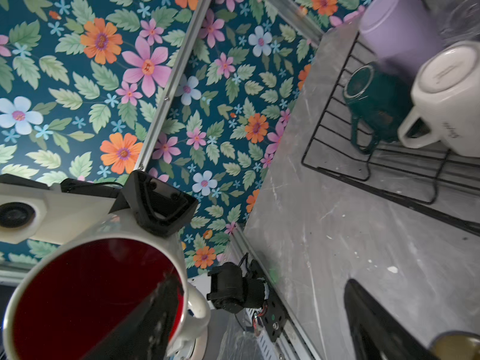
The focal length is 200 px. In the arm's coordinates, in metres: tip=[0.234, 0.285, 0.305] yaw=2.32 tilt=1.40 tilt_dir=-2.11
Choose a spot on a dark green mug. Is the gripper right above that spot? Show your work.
Dark green mug: pixel (377, 94)
Going straight down, the gripper lands at: (459, 330)
Offset right in the image ≈ 0.070 m (measured in the arm's xy plane; from this camera angle, the point appears left of the landing spot)
Offset up in the image ≈ 0.232 m
Image right, in the arm's axes = (cos(yaw), sin(yaw)) = (cos(2.32), sin(2.32)) = (-0.681, 0.732)
Image up, in the arm's axes = (-sin(yaw), cos(yaw)) = (-0.732, -0.681)
Move = offset right * image right + offset up * image up = 0.070 * (-0.681, 0.732) + 0.232 * (-0.732, -0.681) = (-0.217, -0.107) m
Goal = tip + move = (0.234, 0.285) + (-0.217, -0.107) = (0.017, 0.178) m
Length of the move = sqrt((-0.217)^2 + (-0.107)^2) = 0.242 m
Lined up (within 0.02 m)? 0.242 >= 0.02, so no
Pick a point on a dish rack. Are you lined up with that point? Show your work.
Dish rack: pixel (471, 193)
Going straight down, the gripper lands at: (459, 330)
Offset right in the image ≈ 0.068 m
Offset up in the image ≈ 0.131 m
Image right, in the arm's axes = (cos(yaw), sin(yaw)) = (cos(2.32), sin(2.32)) = (-0.681, 0.732)
Image up, in the arm's axes = (-sin(yaw), cos(yaw)) = (-0.732, -0.681)
Move = offset right * image right + offset up * image up = 0.068 * (-0.681, 0.732) + 0.131 * (-0.732, -0.681) = (-0.142, -0.039) m
Goal = tip + move = (0.234, 0.285) + (-0.142, -0.039) = (0.092, 0.246) m
Length of the move = sqrt((-0.142)^2 + (-0.039)^2) = 0.147 m
Lined up (within 0.02 m)? 0.147 >= 0.02, so no
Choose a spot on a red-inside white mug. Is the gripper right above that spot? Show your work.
Red-inside white mug: pixel (79, 293)
Going straight down, the gripper lands at: (459, 330)
Offset right in the image ≈ -0.119 m
Offset up in the image ≈ 0.015 m
Image right, in the arm's axes = (cos(yaw), sin(yaw)) = (cos(2.32), sin(2.32)) = (-0.681, 0.732)
Image up, in the arm's axes = (-sin(yaw), cos(yaw)) = (-0.732, -0.681)
Move = offset right * image right + offset up * image up = -0.119 * (-0.681, 0.732) + 0.015 * (-0.732, -0.681) = (0.070, -0.097) m
Goal = tip + move = (0.234, 0.285) + (0.070, -0.097) = (0.304, 0.188) m
Length of the move = sqrt(0.070^2 + (-0.097)^2) = 0.120 m
Lined up (within 0.02 m)? 0.120 >= 0.02, so no
